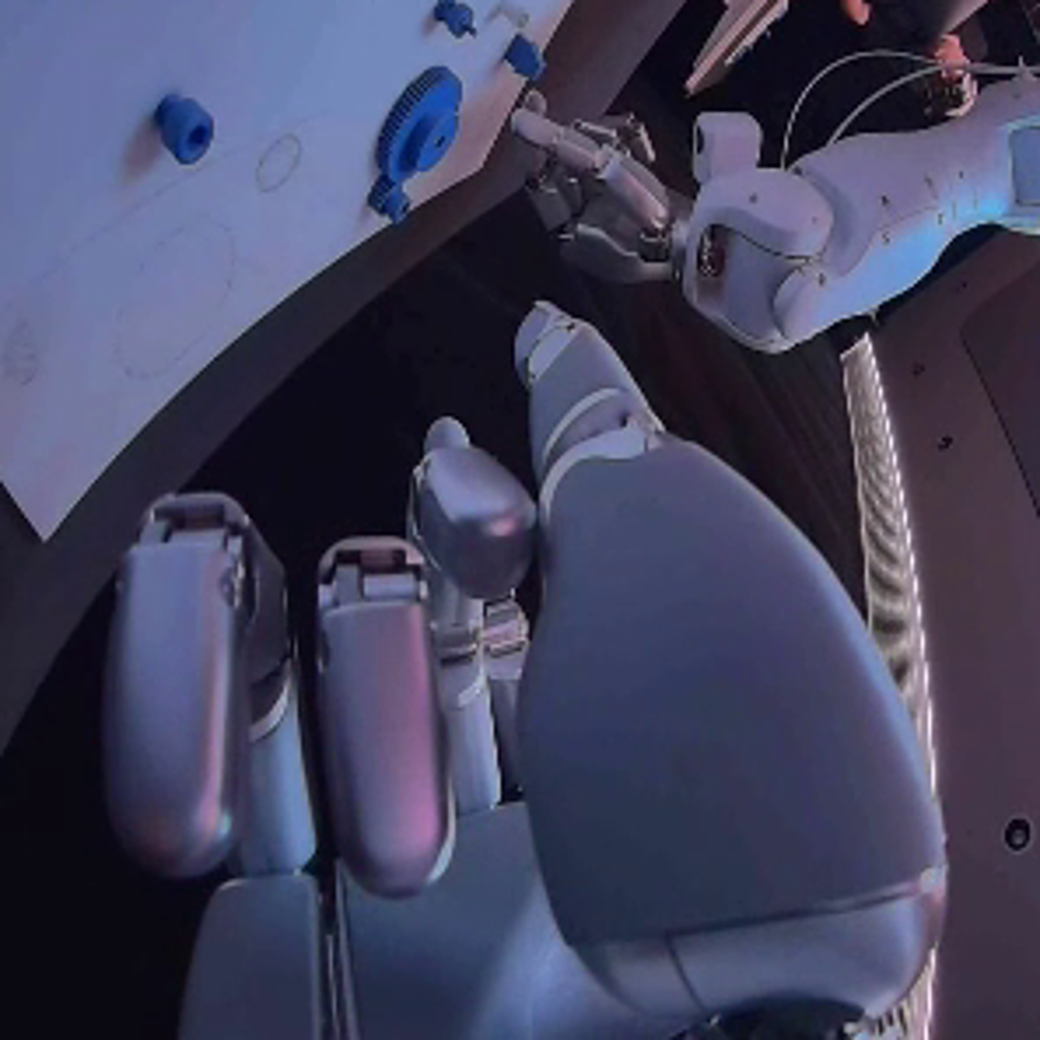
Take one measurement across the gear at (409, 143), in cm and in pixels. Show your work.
Actual span ≈ 7.8 cm
Edges: (369, 205), (454, 77)
Span in pixels = √((454 − 369)² + (205 − 77)²) = 154 px
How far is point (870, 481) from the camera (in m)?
1.889
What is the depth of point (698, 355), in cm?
132.2
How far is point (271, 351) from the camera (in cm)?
27.2
